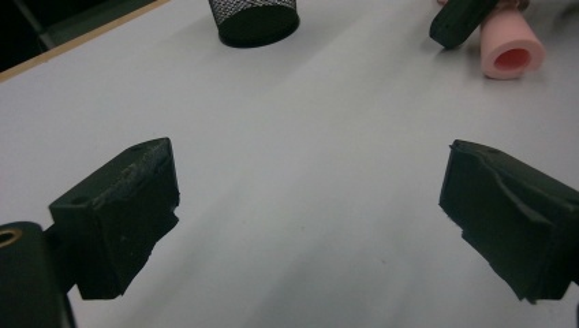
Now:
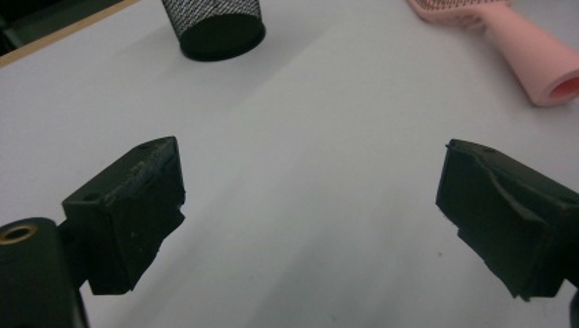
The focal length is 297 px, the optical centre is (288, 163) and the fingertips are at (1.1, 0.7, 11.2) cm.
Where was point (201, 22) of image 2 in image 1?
[239, 12]
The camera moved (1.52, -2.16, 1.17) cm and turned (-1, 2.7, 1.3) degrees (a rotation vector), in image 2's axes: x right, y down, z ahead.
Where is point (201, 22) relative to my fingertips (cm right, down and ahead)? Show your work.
In image 1: (239, 12)
Lens distortion: small
With the camera's turn undone = (239, 12) rotated by (1, -2.7, -1.3) degrees = (220, 5)
Parallax in x = 220 - 201 = 19 px
Pixels from centre = 220 - 288 = -68 px
Depth = (focal length * move right - pixels from centre * move ahead) / parallax = (297 * 1.52 - (-68) * 1.17) / 19 = (451.44 - (-79.56)) / 19 = 531 / 19 = 27.9 cm
Right of the camera = (x - centre x) * depth / focal length = (201 - 288) * 27.9 / 297 = -8.2 cm
Down from the camera = (y - centre y) * depth / focal length = (22 - 163) * 27.9 / 297 = -13.2 cm
From the fingertips = (right, down, depth) - fingertips = (-8.2, -13.2, 27.9) - (1.1, 0.7, 11.2) = (-9.3, -13.9, 16.7) cm
If I closed now, would that point be between the fingertips? no
